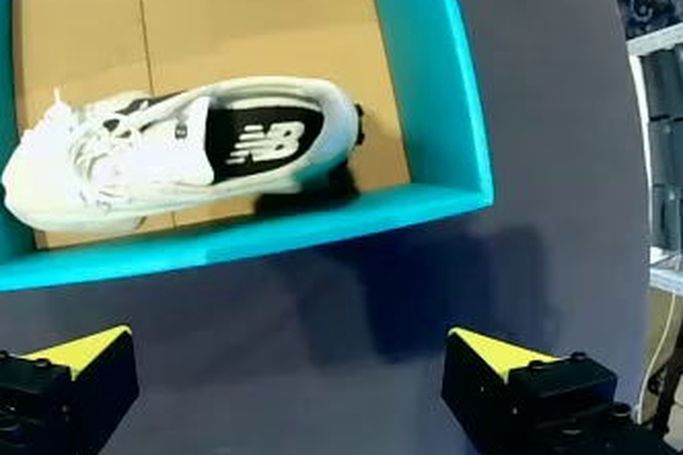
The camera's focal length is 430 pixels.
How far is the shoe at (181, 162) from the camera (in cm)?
27.5
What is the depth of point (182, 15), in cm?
36.1
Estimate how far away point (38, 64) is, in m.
0.354
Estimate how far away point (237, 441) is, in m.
0.376
